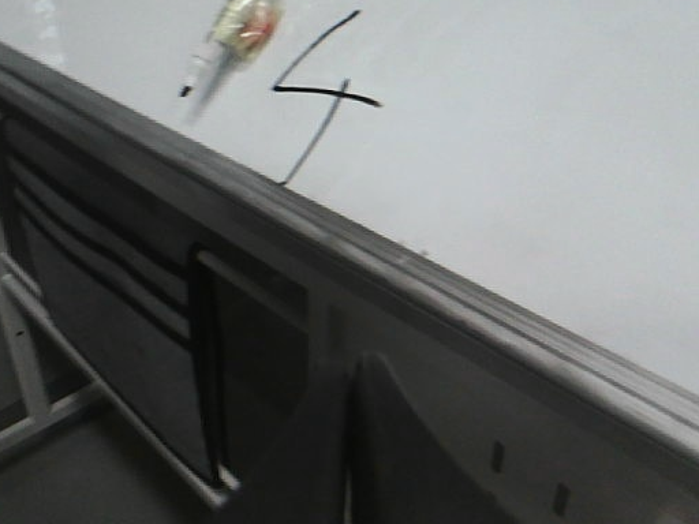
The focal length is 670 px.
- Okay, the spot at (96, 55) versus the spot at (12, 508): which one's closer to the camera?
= spot at (96, 55)
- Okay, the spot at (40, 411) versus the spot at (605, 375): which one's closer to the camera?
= spot at (605, 375)
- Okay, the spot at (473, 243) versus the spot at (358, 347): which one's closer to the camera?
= spot at (473, 243)
